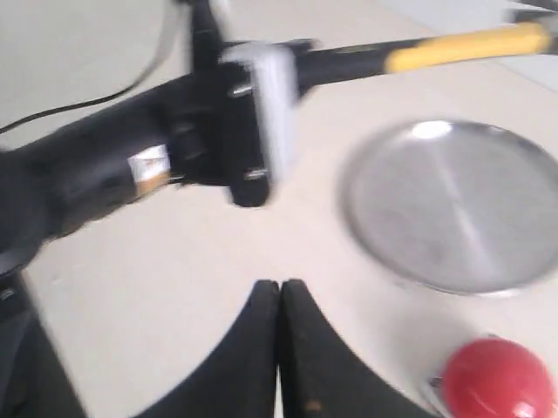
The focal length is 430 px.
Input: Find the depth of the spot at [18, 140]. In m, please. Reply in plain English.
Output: About 0.656 m.
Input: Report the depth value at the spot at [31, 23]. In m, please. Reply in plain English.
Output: 0.839 m.
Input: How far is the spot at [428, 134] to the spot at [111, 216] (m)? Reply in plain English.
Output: 0.429 m or so.
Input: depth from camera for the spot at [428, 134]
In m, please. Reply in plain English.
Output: 0.571 m or so.
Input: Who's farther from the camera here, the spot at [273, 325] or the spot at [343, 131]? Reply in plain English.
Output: The spot at [343, 131] is the more distant one.
